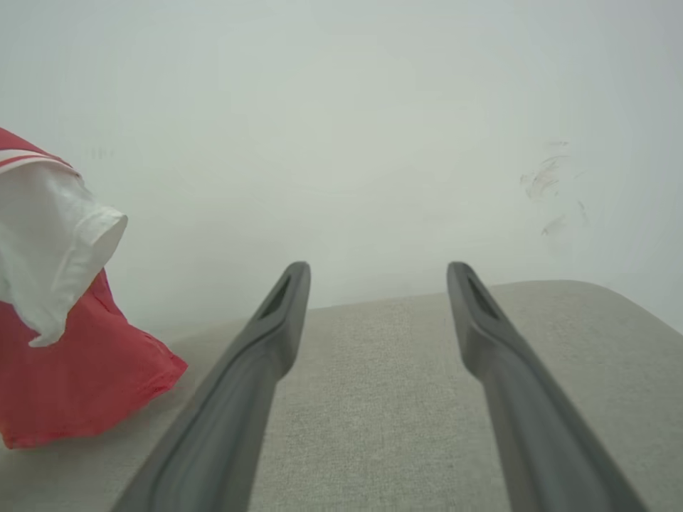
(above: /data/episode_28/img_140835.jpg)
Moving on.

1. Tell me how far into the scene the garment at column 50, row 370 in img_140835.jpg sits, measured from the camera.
roughly 28.6 centimeters
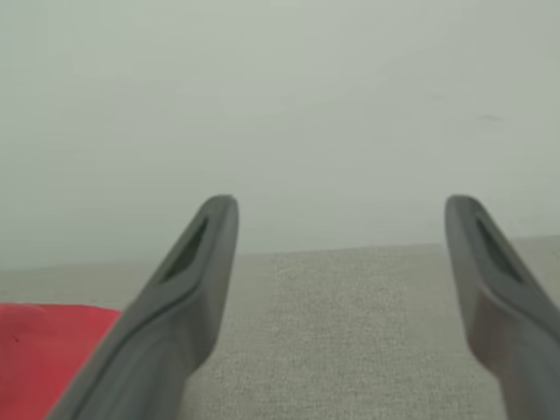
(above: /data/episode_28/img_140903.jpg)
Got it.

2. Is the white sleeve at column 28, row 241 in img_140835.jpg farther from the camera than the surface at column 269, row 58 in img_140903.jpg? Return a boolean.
false
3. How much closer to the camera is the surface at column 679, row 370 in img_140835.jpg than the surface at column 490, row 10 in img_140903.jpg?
23.8 centimeters
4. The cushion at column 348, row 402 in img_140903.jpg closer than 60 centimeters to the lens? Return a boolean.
true
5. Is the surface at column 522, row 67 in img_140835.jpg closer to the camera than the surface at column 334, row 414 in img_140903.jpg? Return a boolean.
false
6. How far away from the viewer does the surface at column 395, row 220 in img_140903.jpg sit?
roughly 62.4 centimeters
